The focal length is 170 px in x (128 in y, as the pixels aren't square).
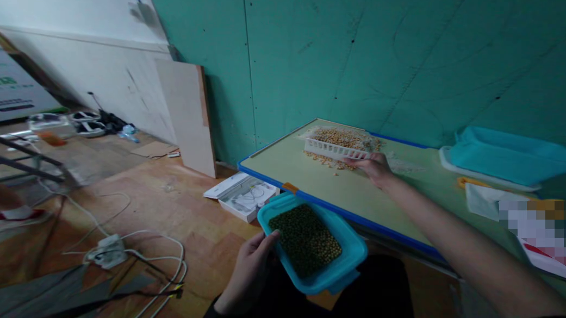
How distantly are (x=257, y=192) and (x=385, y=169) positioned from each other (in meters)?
0.948

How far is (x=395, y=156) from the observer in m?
0.478

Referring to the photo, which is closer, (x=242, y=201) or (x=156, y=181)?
(x=242, y=201)

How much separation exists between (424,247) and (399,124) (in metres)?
0.478

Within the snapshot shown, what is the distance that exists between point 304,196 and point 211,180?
1.187 m

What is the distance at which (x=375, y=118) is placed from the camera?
575 millimetres

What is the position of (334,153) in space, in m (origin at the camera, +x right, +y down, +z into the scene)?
(0.120, -0.016, 0.384)

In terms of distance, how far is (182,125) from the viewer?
1.142 m

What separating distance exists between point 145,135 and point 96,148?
16.06 inches

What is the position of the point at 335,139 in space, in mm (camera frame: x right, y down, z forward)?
(167, -81, 522)

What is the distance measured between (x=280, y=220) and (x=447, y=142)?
61.4 centimetres

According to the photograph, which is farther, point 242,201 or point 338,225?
point 242,201

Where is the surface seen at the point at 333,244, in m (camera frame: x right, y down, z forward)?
(0.115, 0.255, 0.386)

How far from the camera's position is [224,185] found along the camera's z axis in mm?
1223

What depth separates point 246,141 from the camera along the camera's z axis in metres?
1.105

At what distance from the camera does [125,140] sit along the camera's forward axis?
1.897 meters

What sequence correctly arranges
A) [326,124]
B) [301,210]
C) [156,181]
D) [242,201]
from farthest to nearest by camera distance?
[156,181], [242,201], [326,124], [301,210]

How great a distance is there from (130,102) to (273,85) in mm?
1634

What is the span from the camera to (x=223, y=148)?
4.463ft

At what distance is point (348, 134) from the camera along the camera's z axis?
1.799ft

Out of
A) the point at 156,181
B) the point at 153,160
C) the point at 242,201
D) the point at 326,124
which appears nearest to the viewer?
the point at 326,124

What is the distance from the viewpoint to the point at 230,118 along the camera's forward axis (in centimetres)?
102.7
